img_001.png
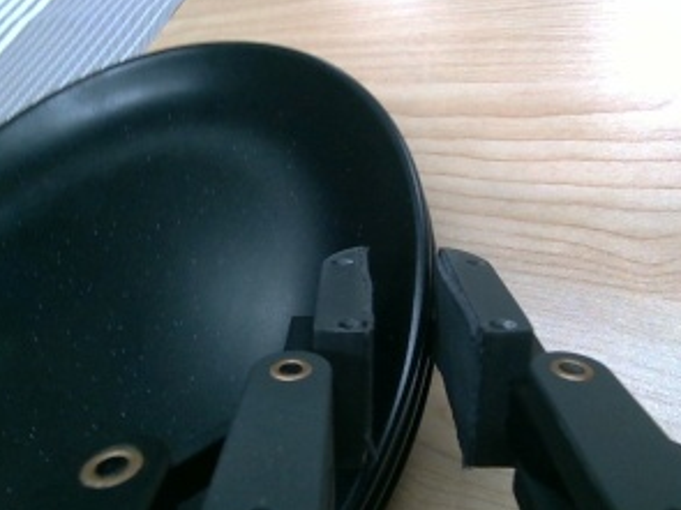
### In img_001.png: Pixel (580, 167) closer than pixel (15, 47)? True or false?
true

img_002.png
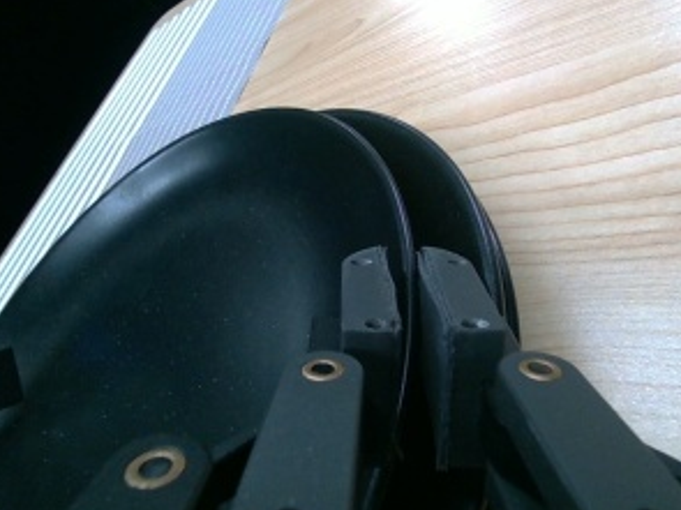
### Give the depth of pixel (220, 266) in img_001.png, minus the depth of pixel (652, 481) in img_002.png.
12.5 centimeters

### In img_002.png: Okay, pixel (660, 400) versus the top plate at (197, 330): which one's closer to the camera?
pixel (660, 400)

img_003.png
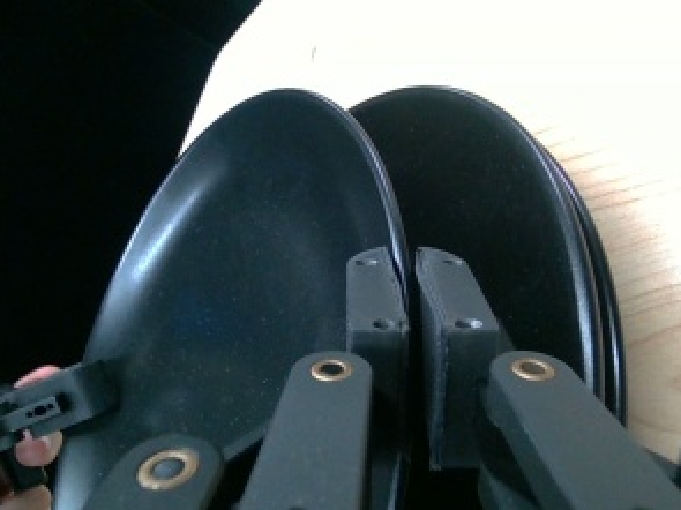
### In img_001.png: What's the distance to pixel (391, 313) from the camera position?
11.4 centimeters

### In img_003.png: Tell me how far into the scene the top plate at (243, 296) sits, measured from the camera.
19.3 centimeters

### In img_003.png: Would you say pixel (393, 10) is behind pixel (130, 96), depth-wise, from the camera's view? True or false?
false

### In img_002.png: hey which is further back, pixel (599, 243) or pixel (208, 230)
pixel (208, 230)

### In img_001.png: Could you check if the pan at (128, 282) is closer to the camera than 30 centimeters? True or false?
true

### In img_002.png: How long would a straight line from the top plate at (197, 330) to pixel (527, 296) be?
12.1 centimeters

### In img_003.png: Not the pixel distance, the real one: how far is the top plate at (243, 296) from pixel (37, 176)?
105.7 centimeters

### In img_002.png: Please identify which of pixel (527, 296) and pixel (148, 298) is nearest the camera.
pixel (527, 296)

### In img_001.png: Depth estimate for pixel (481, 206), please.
16.9 centimeters

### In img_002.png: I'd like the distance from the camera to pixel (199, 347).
18.9 centimeters

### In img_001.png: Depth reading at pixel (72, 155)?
21.3 centimeters

